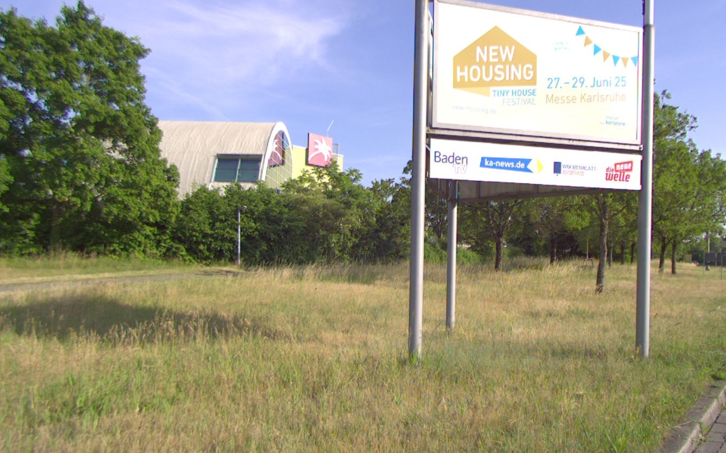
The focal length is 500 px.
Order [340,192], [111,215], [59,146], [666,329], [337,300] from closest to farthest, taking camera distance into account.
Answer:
[666,329] < [337,300] < [59,146] < [111,215] < [340,192]

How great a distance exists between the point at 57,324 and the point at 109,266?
1801 cm

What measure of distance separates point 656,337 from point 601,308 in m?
5.92

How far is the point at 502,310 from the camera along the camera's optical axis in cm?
1261

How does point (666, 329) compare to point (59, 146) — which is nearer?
point (666, 329)

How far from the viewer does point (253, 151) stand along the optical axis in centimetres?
5285

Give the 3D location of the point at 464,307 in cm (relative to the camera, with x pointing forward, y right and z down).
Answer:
(1327, 271, 208)

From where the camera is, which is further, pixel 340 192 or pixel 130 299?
pixel 340 192

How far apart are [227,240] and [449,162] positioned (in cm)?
2498

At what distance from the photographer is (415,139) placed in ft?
19.5

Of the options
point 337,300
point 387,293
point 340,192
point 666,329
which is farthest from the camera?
point 340,192

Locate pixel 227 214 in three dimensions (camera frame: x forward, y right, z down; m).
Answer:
(29.91, -7.95, -0.70)

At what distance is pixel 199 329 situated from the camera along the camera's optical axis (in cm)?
841

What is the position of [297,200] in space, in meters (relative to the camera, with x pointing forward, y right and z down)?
(33.37, -4.28, -1.63)

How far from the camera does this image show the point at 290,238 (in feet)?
110

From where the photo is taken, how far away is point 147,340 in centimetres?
720

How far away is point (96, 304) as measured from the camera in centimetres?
1052

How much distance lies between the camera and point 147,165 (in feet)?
88.9

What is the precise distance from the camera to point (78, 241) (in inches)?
1088

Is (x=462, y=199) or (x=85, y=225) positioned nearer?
(x=462, y=199)

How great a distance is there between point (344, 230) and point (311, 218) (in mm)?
4063

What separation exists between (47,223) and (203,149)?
27.1 meters

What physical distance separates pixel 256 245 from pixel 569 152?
25.7 meters
